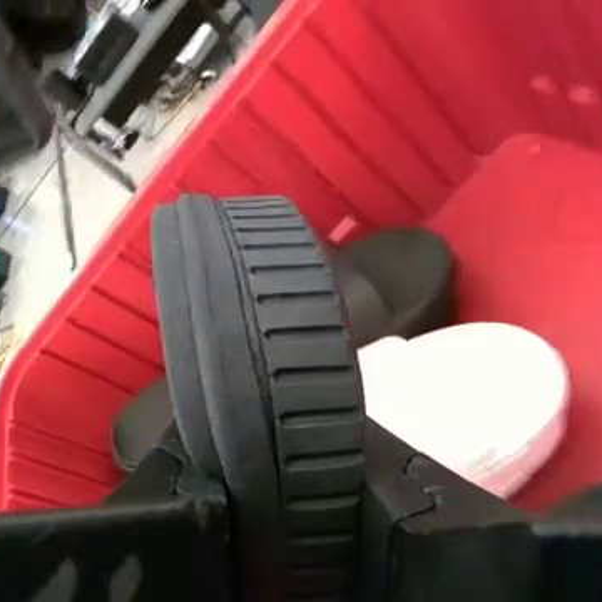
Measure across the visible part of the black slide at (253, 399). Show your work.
Real span: about 2.7 cm
Endpoints: (173, 411), (361, 385)
Span in pixels = sqrt((361 - 173)^2 + (411 - 385)^2) = 190 px
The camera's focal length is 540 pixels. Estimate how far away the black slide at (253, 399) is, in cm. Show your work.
Distance = focal length * real span / span in pixels = 540 * 2.7 / 190 = 7.7 cm
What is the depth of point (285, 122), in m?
0.356
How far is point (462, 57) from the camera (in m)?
0.358
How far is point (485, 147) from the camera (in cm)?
40.8
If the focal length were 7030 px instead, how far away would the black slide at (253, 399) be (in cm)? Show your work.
Distance = focal length * real span / span in pixels = 7030 * 2.7 / 190 = 99.9 cm
